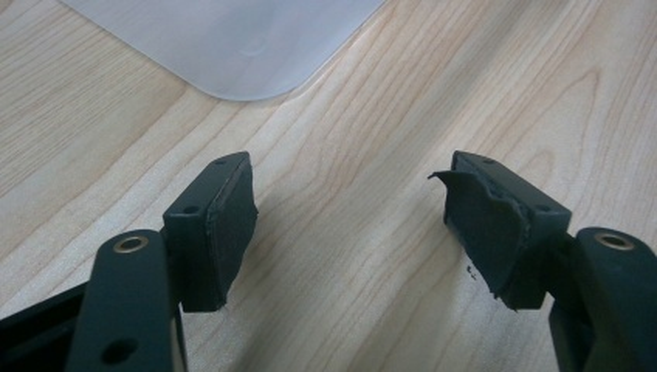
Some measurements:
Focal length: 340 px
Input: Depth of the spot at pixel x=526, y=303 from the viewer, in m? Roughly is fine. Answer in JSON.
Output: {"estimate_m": 0.07}
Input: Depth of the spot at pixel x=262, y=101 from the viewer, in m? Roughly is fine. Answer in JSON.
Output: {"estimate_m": 0.13}
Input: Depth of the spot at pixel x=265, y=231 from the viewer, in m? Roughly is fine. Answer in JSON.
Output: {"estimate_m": 0.11}
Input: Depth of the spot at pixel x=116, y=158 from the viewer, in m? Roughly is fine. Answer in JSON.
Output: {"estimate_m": 0.12}
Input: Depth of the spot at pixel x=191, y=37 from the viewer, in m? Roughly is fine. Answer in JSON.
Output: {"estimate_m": 0.14}
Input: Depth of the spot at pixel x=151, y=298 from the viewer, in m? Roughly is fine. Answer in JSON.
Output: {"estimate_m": 0.05}
